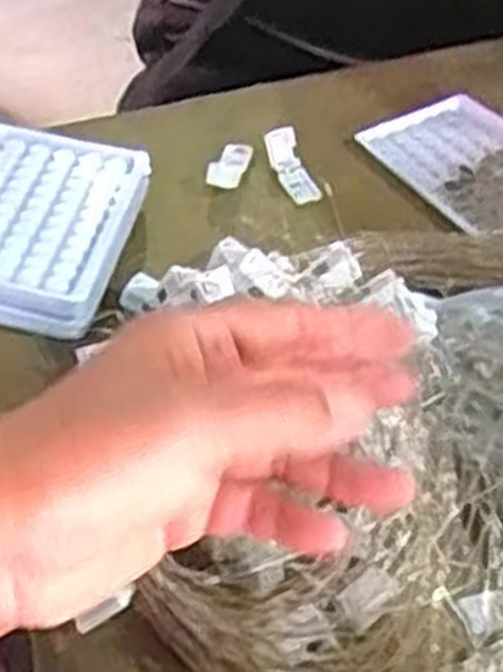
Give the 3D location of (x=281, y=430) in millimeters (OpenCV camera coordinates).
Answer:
(8, 26, 290)

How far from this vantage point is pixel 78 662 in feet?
1.400

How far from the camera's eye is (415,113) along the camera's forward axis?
2.307 ft

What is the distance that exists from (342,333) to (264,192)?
330 millimetres

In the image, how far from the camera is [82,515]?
0.273 metres

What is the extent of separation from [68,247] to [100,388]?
26.9 centimetres

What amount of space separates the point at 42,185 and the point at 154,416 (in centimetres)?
32.7

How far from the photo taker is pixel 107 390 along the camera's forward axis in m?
0.281

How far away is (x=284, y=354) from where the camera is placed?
0.330 meters

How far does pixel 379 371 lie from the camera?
35.9cm

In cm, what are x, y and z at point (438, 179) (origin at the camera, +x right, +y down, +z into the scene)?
(11.6, -9.8, 66.3)

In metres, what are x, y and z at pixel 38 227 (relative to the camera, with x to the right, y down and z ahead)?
(-0.115, -0.058, 0.552)

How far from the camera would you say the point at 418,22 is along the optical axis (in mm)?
960

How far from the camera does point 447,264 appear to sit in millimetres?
572

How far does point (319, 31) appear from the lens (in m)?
0.955
